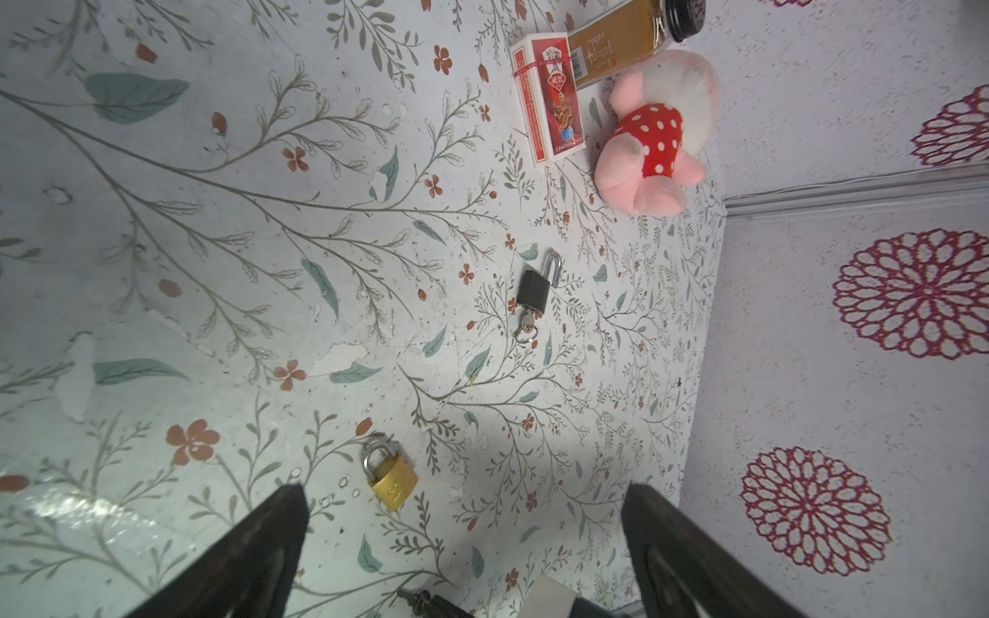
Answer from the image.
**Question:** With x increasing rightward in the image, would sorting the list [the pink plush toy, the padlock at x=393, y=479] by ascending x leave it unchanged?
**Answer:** no

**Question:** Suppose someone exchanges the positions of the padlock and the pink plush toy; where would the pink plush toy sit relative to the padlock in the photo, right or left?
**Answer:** left

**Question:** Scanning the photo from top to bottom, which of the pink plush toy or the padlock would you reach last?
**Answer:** the padlock

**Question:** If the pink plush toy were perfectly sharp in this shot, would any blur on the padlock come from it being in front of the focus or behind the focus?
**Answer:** in front of the focus

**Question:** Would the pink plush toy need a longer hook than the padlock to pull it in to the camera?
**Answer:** yes

